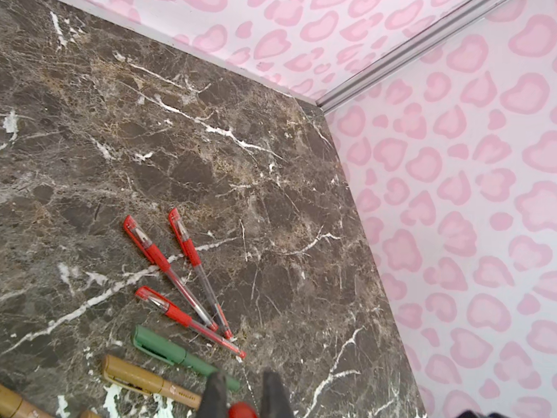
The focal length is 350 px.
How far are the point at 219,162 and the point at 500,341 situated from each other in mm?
642

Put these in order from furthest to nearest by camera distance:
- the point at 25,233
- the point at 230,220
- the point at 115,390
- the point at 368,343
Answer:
1. the point at 368,343
2. the point at 230,220
3. the point at 115,390
4. the point at 25,233

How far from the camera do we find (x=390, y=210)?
2.777ft

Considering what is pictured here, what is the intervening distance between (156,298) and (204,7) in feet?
1.29

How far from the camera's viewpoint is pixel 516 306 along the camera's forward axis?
729 millimetres

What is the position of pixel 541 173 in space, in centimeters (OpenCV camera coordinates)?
(47.5, -6.3, 69.6)

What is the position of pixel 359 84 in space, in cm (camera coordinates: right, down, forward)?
(18.6, -27.6, 84.5)

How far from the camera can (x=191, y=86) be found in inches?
19.72

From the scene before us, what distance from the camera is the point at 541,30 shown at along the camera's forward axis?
0.68 meters

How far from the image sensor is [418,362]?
82.6 centimetres

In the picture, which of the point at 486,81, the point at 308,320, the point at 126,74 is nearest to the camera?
the point at 126,74

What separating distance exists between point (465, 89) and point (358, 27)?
0.846 ft

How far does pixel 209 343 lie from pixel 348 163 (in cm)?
61.5

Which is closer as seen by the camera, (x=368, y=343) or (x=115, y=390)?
(x=115, y=390)

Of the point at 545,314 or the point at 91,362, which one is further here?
the point at 545,314

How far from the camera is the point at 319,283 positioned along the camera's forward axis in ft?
1.97

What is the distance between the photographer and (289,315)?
0.51 metres

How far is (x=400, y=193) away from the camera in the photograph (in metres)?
0.83

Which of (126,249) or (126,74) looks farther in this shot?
(126,74)

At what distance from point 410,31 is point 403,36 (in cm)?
1.4

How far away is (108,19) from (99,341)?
0.35 meters

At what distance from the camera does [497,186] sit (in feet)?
2.41

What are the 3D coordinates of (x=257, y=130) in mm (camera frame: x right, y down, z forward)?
(-40, -127, 602)
